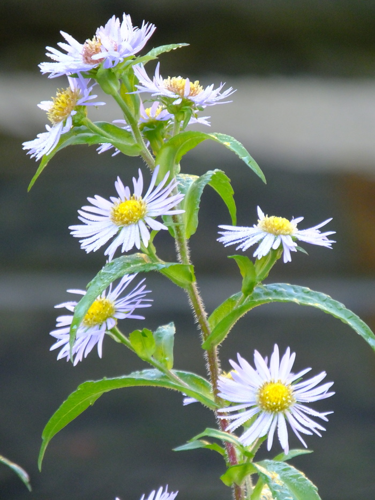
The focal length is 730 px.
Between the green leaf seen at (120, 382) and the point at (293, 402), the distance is 49 mm.
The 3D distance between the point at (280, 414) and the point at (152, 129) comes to 86 mm.
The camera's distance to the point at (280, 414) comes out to 195 mm.
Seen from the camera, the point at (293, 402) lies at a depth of 201 mm.
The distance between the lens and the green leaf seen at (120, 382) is 195 mm.
